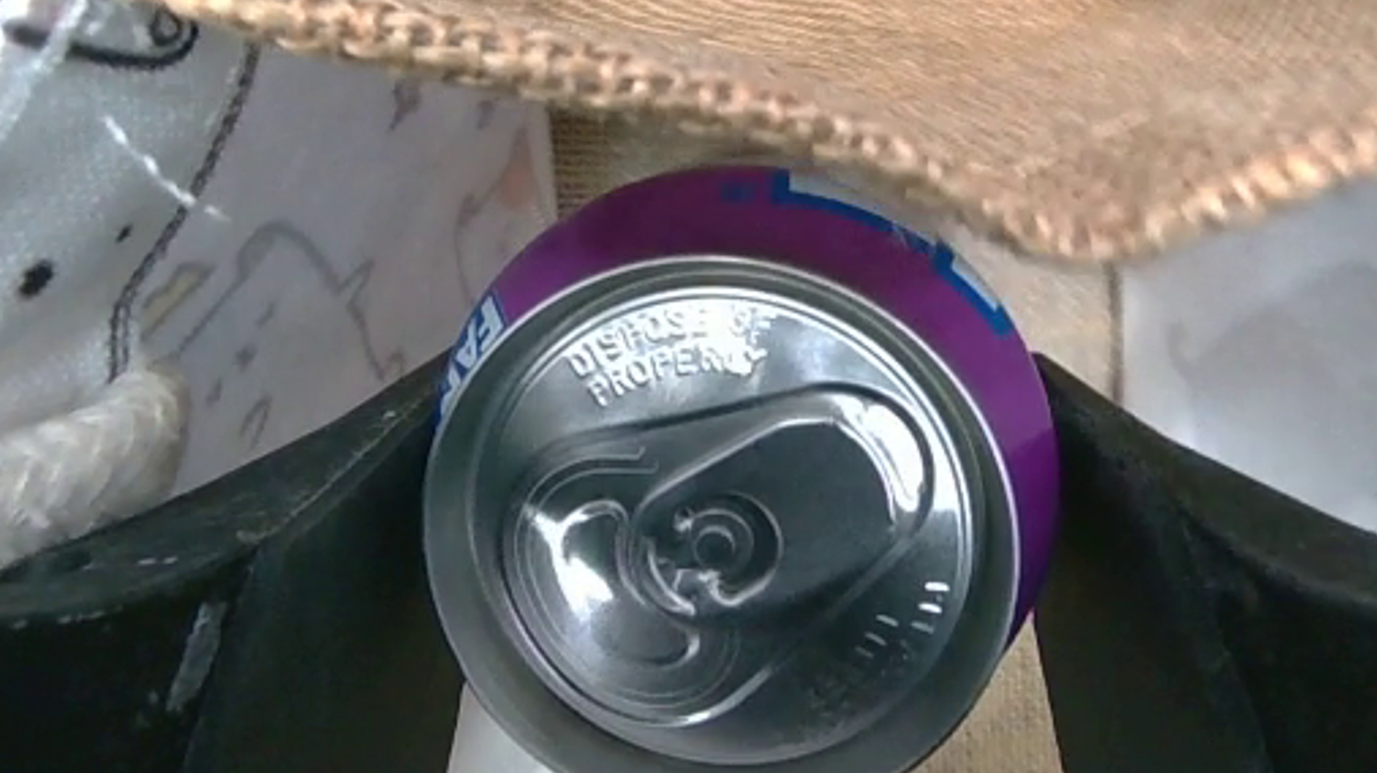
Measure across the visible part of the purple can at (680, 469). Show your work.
Real size: about 6.0 cm
Edges: (459, 346), (1001, 647)
Size in the image = sqrt((1001 - 459)^2 + (647 - 346)^2) = 620 px
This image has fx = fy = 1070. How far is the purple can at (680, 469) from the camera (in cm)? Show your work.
Depth = focal length * real size / size in the image = 1070 * 6.0 / 620 = 10.4 cm
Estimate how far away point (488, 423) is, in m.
0.102
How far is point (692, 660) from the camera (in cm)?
10.1
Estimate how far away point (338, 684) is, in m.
0.092
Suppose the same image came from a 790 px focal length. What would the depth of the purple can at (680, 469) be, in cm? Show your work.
Depth = focal length * real size / size in the image = 790 * 6.0 / 620 = 7.6 cm
